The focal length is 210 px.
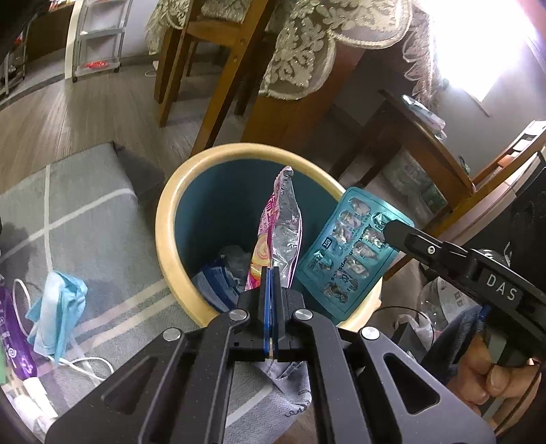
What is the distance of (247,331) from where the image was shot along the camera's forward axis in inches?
2.88

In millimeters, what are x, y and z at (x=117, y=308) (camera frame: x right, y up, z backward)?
(-126, -69, -128)

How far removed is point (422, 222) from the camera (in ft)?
3.259

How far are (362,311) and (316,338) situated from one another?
14.9cm

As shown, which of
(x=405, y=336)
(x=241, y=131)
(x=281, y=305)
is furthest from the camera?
(x=241, y=131)

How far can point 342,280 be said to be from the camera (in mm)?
158

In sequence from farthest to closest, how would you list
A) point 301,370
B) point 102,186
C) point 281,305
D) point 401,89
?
point 401,89, point 301,370, point 102,186, point 281,305

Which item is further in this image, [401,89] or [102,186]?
[401,89]

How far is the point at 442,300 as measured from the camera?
0.526 meters

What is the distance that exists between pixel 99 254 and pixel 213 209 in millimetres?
179

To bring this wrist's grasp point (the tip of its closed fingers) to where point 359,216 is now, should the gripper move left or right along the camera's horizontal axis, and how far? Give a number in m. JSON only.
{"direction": "right", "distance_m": 0.070}

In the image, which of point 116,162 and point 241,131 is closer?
point 116,162

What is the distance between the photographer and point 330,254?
0.548 feet

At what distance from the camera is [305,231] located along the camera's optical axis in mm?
340

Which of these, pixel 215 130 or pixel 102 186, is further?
pixel 215 130

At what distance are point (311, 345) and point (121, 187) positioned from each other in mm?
237

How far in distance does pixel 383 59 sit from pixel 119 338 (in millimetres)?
873

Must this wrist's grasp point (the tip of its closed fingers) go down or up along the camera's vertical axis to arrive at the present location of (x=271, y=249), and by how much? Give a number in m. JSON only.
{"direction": "up", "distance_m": 0.019}

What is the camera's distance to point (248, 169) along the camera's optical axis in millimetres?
281

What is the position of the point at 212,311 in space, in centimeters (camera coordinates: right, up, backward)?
(-4.1, -6.1, -13.4)

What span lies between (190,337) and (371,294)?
0.638 ft

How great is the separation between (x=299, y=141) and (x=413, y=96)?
627 millimetres

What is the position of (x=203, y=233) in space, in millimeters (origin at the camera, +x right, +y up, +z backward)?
(-105, -15, -319)

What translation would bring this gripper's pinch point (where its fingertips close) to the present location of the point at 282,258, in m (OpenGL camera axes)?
(0.008, 0.013, 0.000)

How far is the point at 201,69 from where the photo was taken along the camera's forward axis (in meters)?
1.115

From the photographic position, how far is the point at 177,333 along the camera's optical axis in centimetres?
6.4

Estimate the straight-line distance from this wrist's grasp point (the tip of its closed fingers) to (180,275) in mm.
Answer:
66
